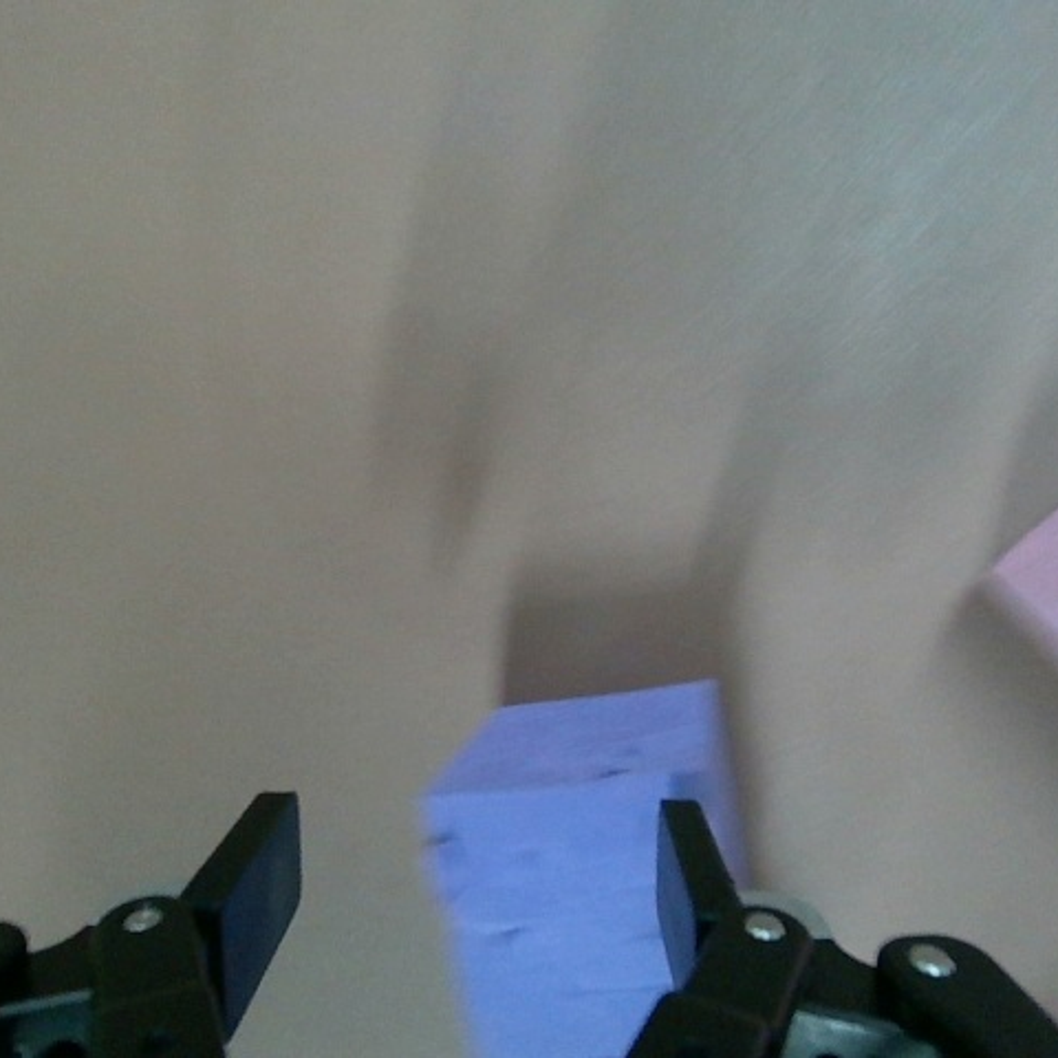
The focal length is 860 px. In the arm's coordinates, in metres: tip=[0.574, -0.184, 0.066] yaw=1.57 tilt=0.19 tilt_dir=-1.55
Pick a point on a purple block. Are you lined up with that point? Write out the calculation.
Purple block: pixel (541, 814)
Going straight down, the gripper lands at: (492, 835)
Error right in the picture ≈ 0.011 m
Error up in the picture ≈ 0.005 m
Picture right, in the arm's axes = (cos(yaw), sin(yaw)) = (cos(1.57), sin(1.57)) = (0.001, 1.000)
Picture up, in the arm's axes = (-sin(yaw), cos(yaw)) = (-1.000, 0.001)
Move = error right * picture right + error up * picture up = 0.011 * (0.001, 1.000) + 0.005 * (-1.000, 0.001) = (-0.005, 0.011) m
New position = tip + move = (0.574, -0.184) + (-0.005, 0.011) = (0.569, -0.173) m
Distance to move = sqrt((-0.005)^2 + 0.011^2) = 0.012 m
Lined up (within 0.02 m)? 0.012 < 0.02, so yes
